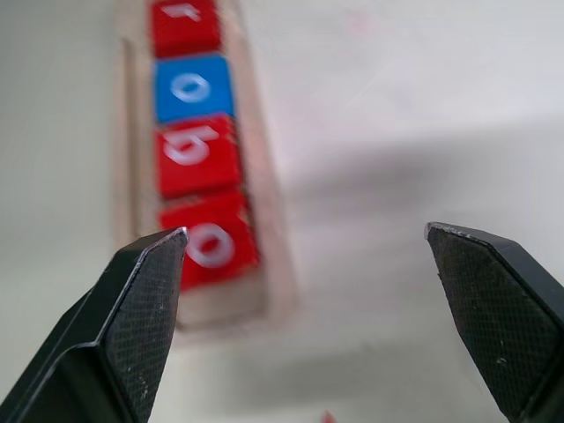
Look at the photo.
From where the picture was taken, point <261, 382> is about 11.4 cm away.
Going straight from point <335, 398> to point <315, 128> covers 10.4 cm.
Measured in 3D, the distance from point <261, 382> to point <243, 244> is 4.6 cm.
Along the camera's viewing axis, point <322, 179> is 14.1 cm out.
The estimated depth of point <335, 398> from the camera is 11.2 cm.
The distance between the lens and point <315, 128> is 15.0 cm.
